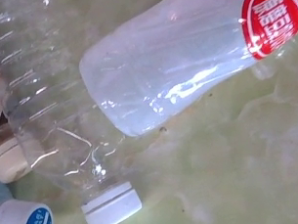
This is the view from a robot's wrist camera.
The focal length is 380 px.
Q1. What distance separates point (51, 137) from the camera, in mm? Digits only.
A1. 221

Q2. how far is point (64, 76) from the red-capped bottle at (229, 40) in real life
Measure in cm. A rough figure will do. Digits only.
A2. 11

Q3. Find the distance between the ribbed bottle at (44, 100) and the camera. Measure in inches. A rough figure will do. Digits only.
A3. 9

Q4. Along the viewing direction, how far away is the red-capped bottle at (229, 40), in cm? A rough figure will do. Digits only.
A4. 19

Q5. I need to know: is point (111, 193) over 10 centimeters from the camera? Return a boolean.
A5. true

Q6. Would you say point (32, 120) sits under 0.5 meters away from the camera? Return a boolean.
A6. true

